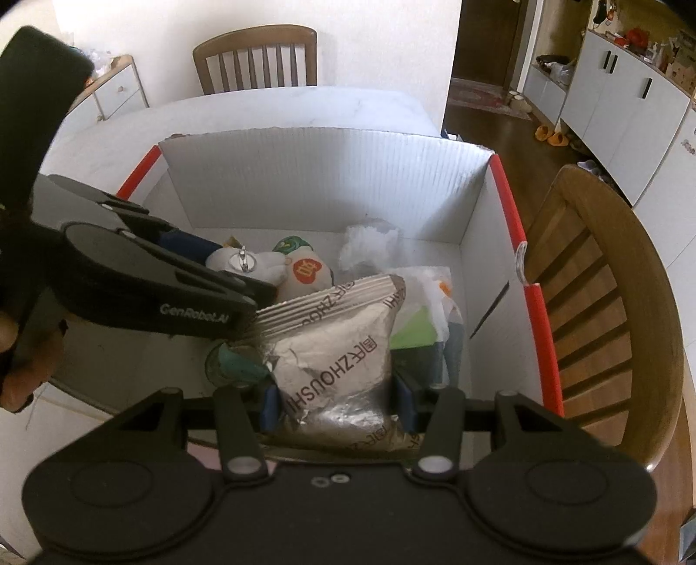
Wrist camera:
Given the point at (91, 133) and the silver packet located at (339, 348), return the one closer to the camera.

silver packet located at (339, 348)

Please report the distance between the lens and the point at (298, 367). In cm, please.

11.6

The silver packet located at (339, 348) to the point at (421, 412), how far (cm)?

4.2

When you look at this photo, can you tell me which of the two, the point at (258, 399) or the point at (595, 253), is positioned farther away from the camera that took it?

point at (595, 253)

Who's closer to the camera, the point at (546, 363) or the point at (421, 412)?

point at (421, 412)

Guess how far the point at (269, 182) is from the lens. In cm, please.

25.5

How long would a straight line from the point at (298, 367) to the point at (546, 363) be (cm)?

10.9

